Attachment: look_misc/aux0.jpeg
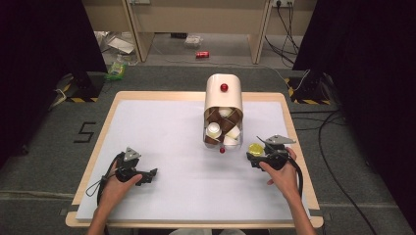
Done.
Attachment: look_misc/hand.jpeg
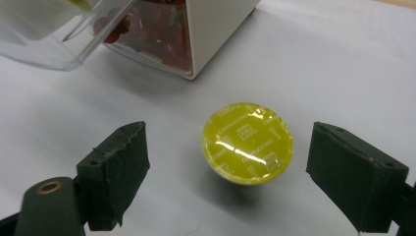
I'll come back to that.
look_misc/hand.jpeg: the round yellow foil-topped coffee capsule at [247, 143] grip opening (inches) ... 2.0
